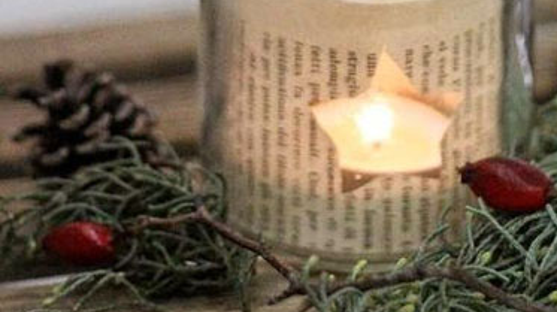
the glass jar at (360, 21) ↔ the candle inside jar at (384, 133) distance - 3 cm
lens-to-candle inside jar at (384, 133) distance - 61 cm
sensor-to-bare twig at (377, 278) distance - 56 cm
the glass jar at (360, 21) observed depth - 60 cm
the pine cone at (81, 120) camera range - 64 cm
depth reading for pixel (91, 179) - 62 cm
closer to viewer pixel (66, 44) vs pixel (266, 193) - pixel (266, 193)
